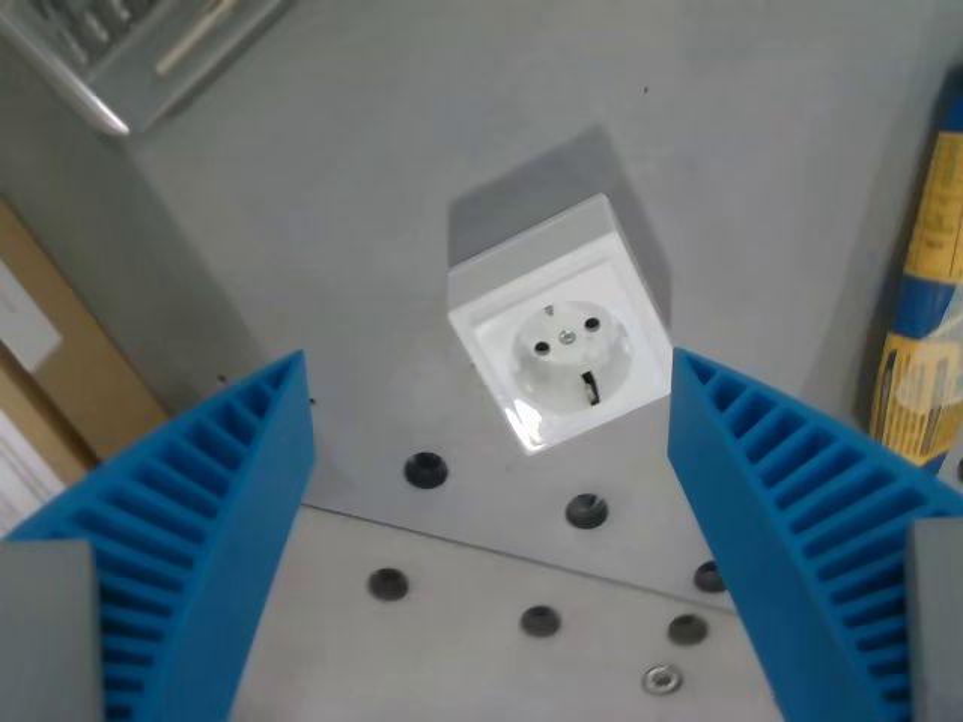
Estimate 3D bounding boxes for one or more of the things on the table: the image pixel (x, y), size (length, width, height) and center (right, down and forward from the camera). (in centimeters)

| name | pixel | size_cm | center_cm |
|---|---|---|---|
| white power socket | [560, 322] | [6.2, 6.1, 4.9] | [2.9, -1.5, 32.0] |

